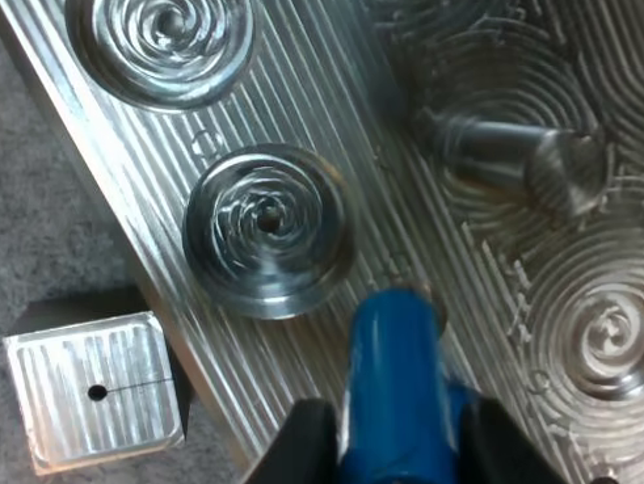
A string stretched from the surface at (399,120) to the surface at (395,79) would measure 0.9 cm.
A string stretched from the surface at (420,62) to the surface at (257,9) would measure 3.9 cm.
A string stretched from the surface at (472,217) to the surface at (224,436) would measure 7.9 cm.
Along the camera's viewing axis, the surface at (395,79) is 18.2 cm out.
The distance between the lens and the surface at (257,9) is 17.6 cm.
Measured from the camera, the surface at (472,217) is 19.1 cm away.
